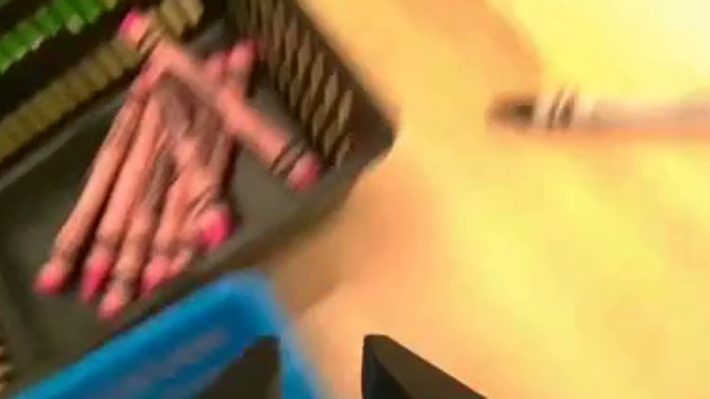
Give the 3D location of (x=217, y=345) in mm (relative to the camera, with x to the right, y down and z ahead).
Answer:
(-33, 35, 142)

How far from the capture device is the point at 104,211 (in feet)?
0.672

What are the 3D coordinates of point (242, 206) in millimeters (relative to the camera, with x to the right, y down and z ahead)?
(-37, 2, 199)

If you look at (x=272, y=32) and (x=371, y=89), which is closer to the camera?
(x=371, y=89)

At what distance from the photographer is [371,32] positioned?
0.218m

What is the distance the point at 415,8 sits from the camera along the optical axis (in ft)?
0.719

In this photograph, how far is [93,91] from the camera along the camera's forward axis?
0.213m

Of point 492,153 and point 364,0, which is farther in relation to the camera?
point 364,0

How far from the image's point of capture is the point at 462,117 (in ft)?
0.669

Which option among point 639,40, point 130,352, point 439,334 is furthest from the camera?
point 639,40

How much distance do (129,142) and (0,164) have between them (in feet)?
0.170

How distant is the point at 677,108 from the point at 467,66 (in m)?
0.062

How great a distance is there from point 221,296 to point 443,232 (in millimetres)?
83

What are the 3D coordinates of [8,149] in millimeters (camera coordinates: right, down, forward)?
(-126, -19, 210)

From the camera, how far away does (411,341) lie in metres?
0.183

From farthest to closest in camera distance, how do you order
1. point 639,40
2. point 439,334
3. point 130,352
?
point 639,40
point 439,334
point 130,352

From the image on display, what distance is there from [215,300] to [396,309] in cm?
7.0

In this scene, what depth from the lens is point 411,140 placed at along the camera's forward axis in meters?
0.204

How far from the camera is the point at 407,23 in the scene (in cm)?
21.8

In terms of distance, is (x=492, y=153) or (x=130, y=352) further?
(x=492, y=153)

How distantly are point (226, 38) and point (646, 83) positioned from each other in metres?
0.135

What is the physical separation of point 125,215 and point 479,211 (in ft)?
0.373

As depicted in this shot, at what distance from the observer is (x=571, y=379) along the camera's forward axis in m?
0.175
